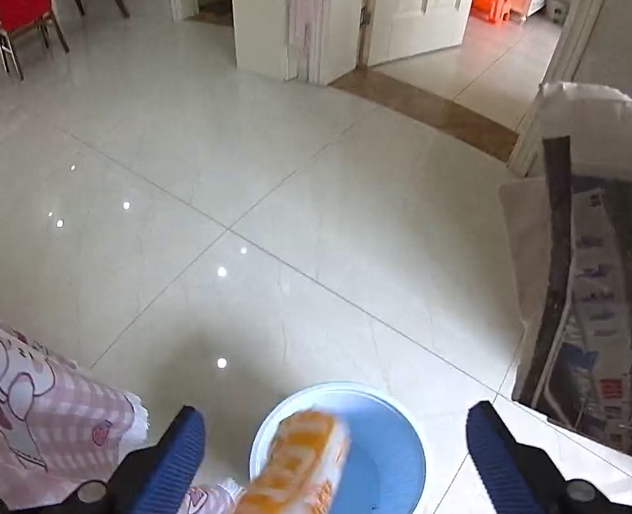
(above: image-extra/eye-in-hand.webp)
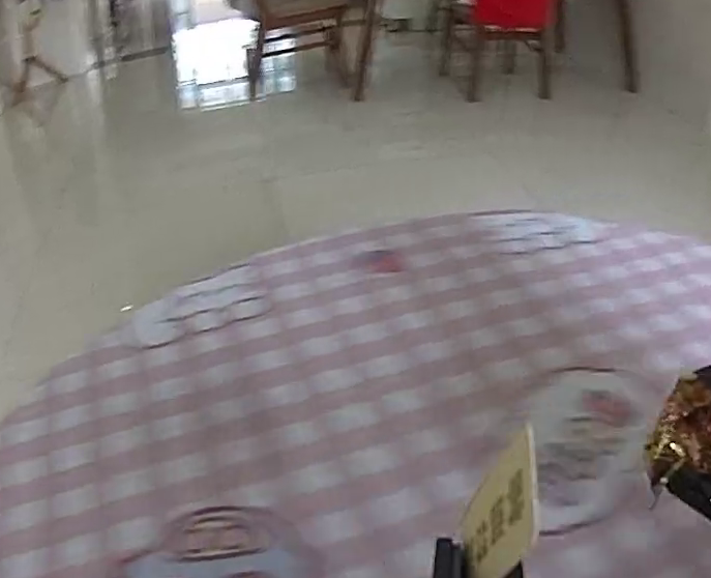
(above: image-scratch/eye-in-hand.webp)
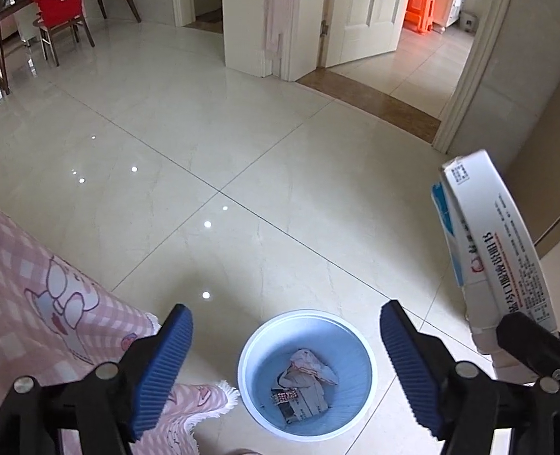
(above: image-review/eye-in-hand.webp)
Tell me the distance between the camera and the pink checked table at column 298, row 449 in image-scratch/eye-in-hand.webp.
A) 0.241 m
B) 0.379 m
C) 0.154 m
A
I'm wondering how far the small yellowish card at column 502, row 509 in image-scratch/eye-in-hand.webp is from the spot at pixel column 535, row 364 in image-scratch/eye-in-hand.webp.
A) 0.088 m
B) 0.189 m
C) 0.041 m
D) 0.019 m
B
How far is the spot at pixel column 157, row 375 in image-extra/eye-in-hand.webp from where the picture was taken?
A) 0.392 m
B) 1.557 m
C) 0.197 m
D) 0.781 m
D
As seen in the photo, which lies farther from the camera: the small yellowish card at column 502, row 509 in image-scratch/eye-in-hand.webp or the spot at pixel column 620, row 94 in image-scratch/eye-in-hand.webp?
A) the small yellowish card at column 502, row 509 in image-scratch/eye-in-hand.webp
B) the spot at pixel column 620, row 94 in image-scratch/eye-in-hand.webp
B
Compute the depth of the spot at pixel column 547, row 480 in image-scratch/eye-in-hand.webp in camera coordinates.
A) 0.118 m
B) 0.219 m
B
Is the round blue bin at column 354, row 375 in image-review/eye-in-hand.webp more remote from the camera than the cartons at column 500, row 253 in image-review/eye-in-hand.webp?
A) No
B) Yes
B
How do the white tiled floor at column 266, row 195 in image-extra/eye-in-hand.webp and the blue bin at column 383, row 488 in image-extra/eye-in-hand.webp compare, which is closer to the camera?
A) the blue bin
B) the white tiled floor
A
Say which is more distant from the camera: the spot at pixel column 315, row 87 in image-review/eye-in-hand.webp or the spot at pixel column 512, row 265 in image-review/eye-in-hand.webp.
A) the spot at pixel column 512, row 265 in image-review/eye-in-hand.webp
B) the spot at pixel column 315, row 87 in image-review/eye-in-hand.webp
B
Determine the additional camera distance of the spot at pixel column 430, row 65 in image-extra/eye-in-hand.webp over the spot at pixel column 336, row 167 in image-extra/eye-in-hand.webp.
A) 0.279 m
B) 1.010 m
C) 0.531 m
C
